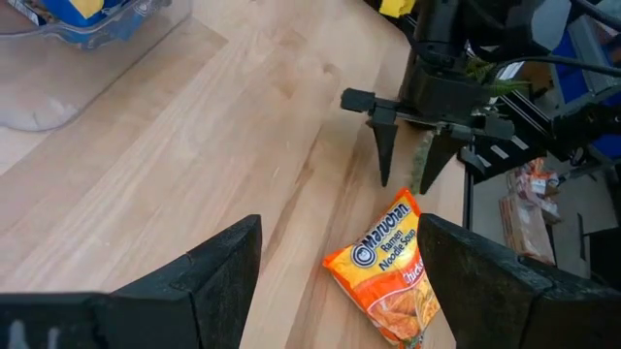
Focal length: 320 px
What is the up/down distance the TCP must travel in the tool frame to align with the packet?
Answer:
down 11.6 cm
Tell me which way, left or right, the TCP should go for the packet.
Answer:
right
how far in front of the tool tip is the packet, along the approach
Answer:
approx. 13.9 cm
